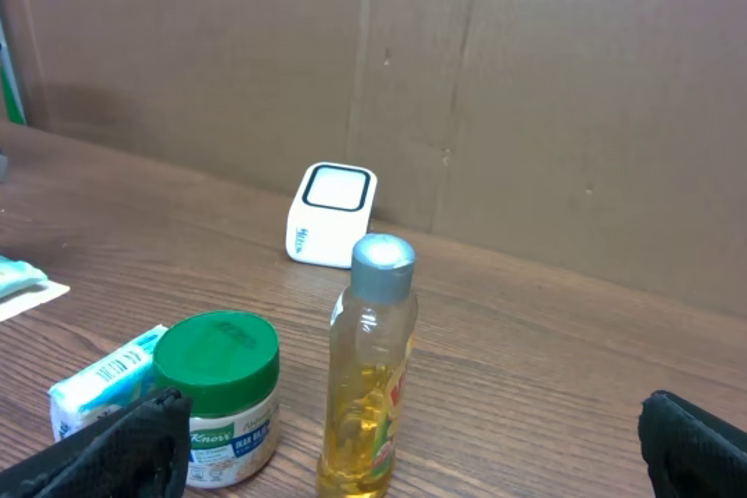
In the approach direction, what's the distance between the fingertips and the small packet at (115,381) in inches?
5.1 inches in the pointing direction.
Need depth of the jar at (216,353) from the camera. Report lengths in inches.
Close to 9.7 inches.
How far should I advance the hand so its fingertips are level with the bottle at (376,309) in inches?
Around 4.4 inches to go.
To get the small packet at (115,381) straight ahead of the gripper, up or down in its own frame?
You'd move down.
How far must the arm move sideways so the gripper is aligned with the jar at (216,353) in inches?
It comes to 4.6 inches to the left.
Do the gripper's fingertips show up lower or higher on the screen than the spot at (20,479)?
The gripper's fingertips are higher in the photo.
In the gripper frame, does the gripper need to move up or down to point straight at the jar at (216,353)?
In the end effector's frame, pointing straight at the jar at (216,353) requires the gripper to move down.
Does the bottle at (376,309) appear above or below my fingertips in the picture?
The bottle at (376,309) appears above the fingertips in the picture.
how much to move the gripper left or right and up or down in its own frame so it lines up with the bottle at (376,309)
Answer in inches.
Shift 1.0 inches to the left and 1.8 inches down.
